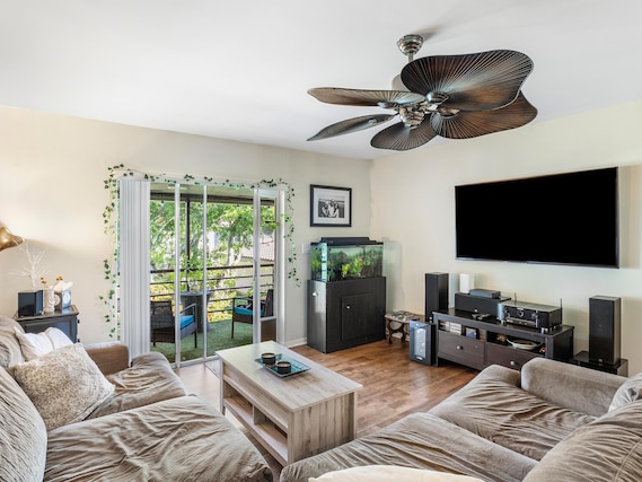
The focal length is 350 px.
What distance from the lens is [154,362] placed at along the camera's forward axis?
2.56 metres

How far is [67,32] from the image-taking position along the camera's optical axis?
1.84m

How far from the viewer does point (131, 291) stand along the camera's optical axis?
3.49 m

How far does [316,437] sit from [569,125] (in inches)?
135

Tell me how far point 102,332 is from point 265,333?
1.80 m

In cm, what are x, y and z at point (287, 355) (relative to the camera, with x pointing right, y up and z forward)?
(-26, -86, 264)

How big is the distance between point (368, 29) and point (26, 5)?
1.66 meters

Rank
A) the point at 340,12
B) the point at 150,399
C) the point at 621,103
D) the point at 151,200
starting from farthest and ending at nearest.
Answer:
1. the point at 151,200
2. the point at 621,103
3. the point at 150,399
4. the point at 340,12

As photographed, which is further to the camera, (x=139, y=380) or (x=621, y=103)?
(x=621, y=103)

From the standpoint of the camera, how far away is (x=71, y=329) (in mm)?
2841

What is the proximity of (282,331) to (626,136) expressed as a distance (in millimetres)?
3907

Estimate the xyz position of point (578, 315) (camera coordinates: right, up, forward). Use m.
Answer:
(2.35, -0.68, 3.29)

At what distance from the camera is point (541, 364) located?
2335 millimetres

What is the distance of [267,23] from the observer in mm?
1806

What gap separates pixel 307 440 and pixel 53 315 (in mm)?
2283

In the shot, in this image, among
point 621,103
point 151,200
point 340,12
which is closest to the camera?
point 340,12

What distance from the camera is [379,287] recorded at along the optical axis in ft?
15.4

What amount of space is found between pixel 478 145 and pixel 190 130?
124 inches

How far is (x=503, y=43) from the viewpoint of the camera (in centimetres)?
208

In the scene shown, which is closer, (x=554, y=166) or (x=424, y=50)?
(x=424, y=50)

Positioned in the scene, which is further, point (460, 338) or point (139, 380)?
point (460, 338)

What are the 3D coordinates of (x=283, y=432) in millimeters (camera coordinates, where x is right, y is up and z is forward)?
(-232, -1183, 2166)

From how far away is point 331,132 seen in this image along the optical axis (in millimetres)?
2108
